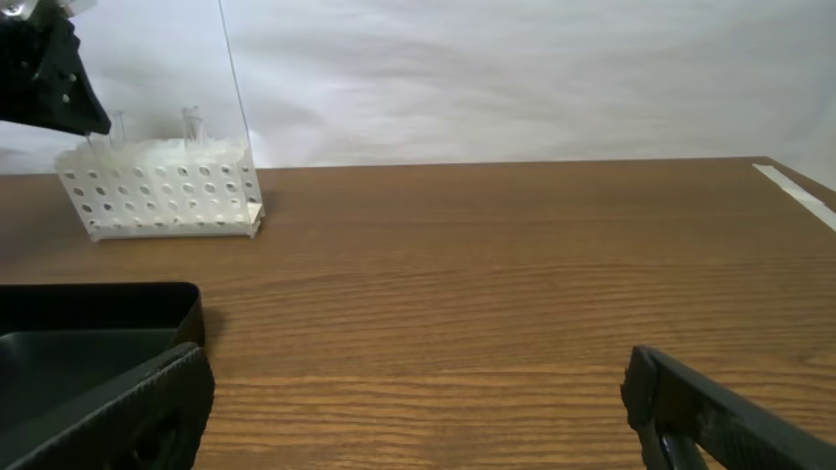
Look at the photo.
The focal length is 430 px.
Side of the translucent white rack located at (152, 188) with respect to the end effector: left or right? Left.
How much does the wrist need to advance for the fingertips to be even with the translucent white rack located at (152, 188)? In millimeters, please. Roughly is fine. About 336mm along the axis.
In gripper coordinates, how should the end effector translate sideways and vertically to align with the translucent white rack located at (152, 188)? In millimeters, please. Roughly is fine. It's 281mm to the left and 90mm down in the gripper's frame.
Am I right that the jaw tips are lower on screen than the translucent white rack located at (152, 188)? Yes.
